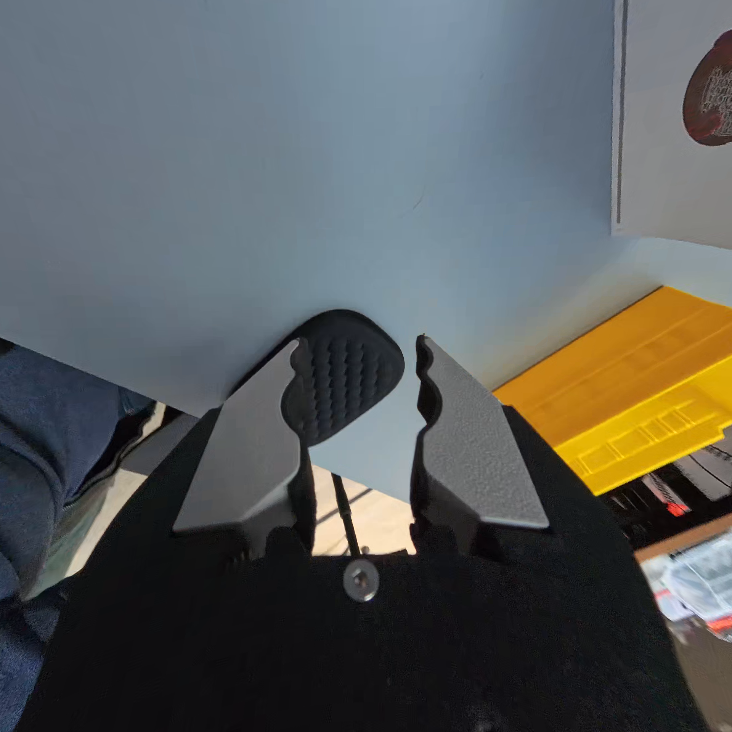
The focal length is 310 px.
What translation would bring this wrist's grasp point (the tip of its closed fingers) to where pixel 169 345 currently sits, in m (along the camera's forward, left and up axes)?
(0.113, 0.169, 0.004)

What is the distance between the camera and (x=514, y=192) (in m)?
0.241

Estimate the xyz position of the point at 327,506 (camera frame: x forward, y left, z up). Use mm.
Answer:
(2091, 263, -956)

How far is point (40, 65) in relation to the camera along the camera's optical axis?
151 millimetres

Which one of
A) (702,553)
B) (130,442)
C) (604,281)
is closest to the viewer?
(604,281)

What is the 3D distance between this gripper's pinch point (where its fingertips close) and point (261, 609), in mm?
118

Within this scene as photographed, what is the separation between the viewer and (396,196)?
0.225m

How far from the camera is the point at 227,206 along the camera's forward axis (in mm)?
207

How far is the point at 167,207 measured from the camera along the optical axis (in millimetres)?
201

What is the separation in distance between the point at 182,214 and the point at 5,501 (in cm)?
28.9

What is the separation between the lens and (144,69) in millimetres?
159

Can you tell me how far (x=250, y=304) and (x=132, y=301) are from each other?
85mm

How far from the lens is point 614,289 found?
1.086ft

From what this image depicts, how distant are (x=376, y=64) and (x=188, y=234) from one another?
0.157 m

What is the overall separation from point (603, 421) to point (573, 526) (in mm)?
305

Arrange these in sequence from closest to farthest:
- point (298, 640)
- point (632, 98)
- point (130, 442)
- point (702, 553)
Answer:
point (298, 640) → point (632, 98) → point (130, 442) → point (702, 553)

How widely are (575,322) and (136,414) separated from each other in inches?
31.56

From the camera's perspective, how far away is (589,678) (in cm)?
4.0

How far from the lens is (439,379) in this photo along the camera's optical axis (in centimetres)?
10.4

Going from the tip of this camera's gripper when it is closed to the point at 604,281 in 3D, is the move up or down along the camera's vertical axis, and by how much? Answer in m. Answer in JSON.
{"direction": "up", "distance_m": 0.075}

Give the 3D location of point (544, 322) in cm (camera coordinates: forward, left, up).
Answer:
(34.2, -19.8, 4.8)

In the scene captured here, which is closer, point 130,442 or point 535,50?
point 535,50

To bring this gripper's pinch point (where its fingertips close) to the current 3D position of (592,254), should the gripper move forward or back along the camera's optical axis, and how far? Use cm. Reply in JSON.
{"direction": "forward", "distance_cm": 14.2}

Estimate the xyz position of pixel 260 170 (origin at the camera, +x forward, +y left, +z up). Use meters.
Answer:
(0.198, 0.068, 0.126)

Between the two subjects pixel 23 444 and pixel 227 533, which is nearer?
pixel 227 533

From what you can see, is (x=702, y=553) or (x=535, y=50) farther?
(x=702, y=553)

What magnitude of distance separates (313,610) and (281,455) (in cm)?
3.6
